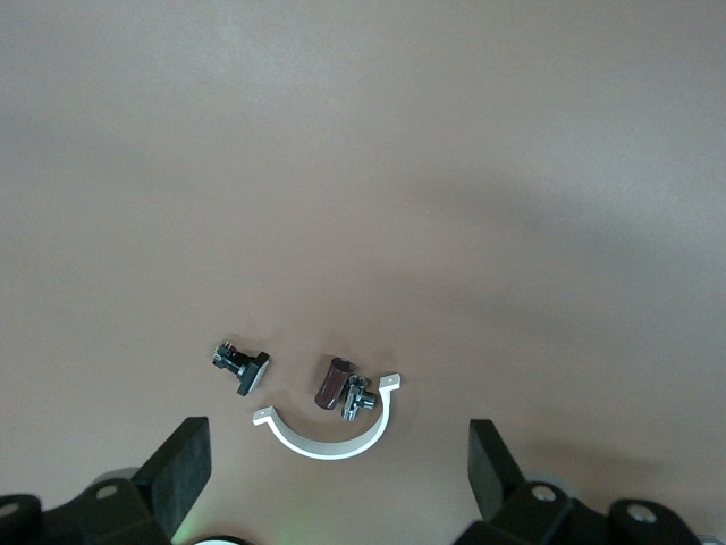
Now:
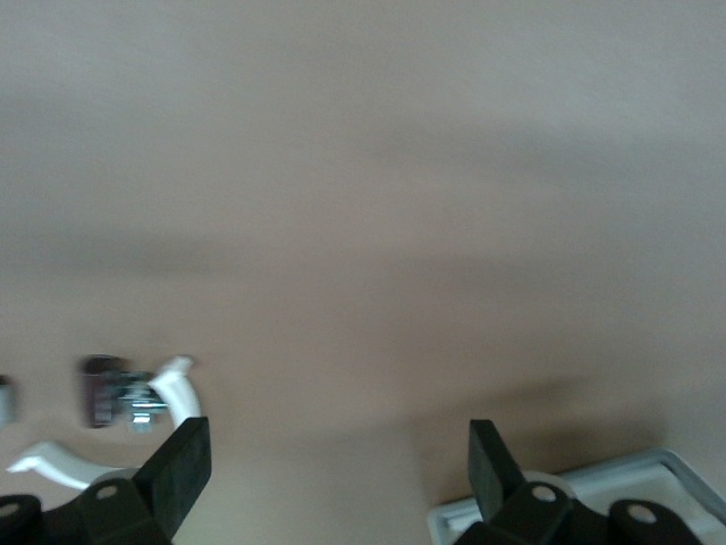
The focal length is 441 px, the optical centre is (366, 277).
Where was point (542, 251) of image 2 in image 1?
[671, 365]
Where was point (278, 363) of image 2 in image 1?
[459, 395]
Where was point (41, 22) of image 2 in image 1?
[409, 148]
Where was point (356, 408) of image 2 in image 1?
hidden
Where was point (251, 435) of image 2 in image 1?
[416, 442]
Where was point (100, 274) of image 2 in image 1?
[368, 304]
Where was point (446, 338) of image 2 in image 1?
[582, 408]
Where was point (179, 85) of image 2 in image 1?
[475, 203]
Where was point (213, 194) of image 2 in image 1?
[467, 273]
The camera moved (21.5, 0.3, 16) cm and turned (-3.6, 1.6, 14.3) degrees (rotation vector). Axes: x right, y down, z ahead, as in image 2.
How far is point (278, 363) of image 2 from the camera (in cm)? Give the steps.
Same point in image 1: (459, 395)
Lens distortion: small
With the camera's turn undone = (459, 395) rotated by (3.6, -1.6, -14.3) degrees = (468, 341)
Disparity in x = 468 - 278 = 190 px
Pixels from centre = 468 - 366 = 102 px
Depth = (focal length * move right - pixels from centre * move ahead) / disparity = (441 * 21.5 - 102 * 16) / 190 = (9481.5 - 1632) / 190 = 7849.5 / 190 = 41.3 cm
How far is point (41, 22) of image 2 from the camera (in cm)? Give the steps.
Same point in image 1: (409, 148)
Lens distortion: small
With the camera's turn undone = (409, 148) rotated by (3.6, -1.6, -14.3) degrees = (360, 113)
Disparity in x = 360 - 41 = 319 px
Pixels from centre = 360 - 366 = -6 px
Depth = (focal length * move right - pixels from centre * move ahead) / disparity = (441 * 21.5 - (-6) * 16) / 319 = (9481.5 - (-96)) / 319 = 9577.5 / 319 = 30.0 cm
